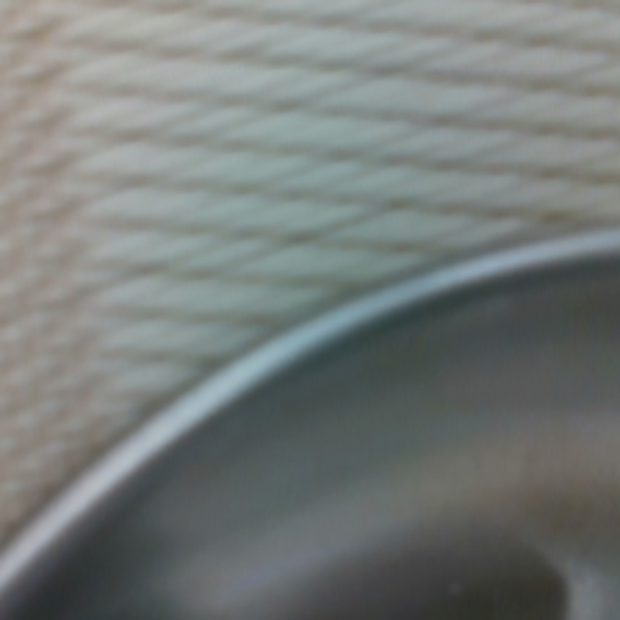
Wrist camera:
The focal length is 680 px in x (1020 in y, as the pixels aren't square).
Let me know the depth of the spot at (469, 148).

6.4 cm

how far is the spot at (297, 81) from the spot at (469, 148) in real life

1.7 cm

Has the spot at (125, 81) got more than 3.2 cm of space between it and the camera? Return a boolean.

true

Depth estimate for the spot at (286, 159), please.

6.3 cm

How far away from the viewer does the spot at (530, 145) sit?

6.5 cm

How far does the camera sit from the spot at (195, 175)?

6.3 cm

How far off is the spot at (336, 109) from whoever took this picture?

6.4 cm

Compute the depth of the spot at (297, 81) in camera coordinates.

6.3 cm

